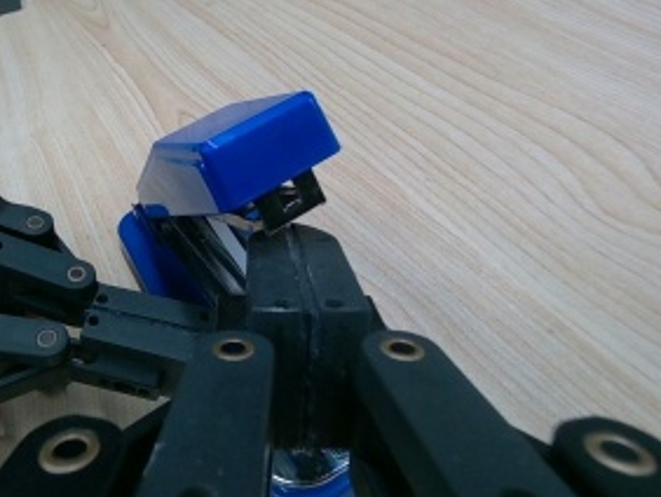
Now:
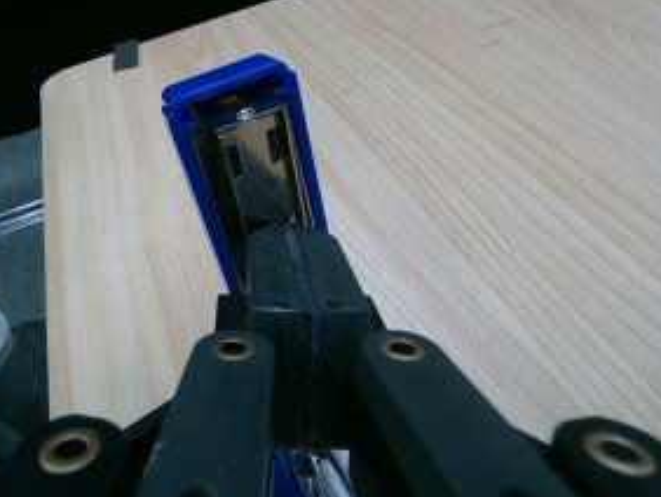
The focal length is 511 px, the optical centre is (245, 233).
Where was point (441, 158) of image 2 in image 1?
[285, 37]
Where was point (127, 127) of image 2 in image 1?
[14, 55]
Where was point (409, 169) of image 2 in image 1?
[259, 48]
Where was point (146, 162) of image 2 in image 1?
[33, 77]
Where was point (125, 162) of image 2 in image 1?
[13, 80]
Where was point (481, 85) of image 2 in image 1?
out of view
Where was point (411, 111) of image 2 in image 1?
[262, 10]
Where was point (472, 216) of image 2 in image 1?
[307, 71]
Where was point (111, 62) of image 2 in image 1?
out of view
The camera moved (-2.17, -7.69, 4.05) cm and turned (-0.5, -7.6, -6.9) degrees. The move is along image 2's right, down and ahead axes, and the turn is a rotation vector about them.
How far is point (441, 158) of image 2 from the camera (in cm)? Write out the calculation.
Same point in image 1: (285, 37)
Lens distortion: small
Corrected for the turn = (285, 37) rotated by (0.5, 7.6, 6.9) degrees = (379, 38)
Shift in y = 38 - 158 = -120 px
Pixels from centre = 38 - 233 = -195 px
Depth = (focal length * move down - pixels from centre * move ahead) / shift = (511 * (-7.69) - (-195) * 4.05) / (-120) = (-3929.59 - (-789.75)) / (-120) = -3139.84 / (-120) = 26.2 cm
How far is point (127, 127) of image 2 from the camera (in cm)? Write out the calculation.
Same point in image 1: (14, 55)
Lens distortion: small
Corrected for the turn = (14, 55) rotated by (0.5, 7.6, 6.9) degrees = (113, 37)
Shift in y = 37 - 127 = -90 px
Pixels from centre = 37 - 233 = -196 px
Depth = (focal length * move down - pixels from centre * move ahead) / shift = (511 * (-7.69) - (-196) * 4.05) / (-90) = (-3929.59 - (-793.8)) / (-90) = -3135.79 / (-90) = 34.8 cm
